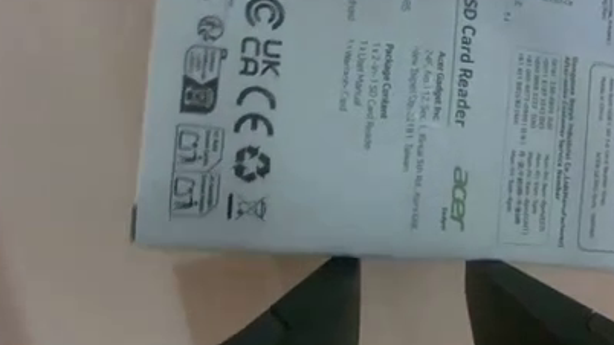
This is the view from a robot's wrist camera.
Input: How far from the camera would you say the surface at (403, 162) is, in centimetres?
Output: approximately 9.4 centimetres
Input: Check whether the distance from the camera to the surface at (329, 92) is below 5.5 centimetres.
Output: no
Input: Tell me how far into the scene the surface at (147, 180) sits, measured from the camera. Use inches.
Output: approximately 3.5 inches
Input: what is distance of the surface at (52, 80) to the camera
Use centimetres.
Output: approximately 9.5 centimetres
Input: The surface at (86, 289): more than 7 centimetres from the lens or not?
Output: yes
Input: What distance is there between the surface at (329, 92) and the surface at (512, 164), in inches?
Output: approximately 1.6 inches
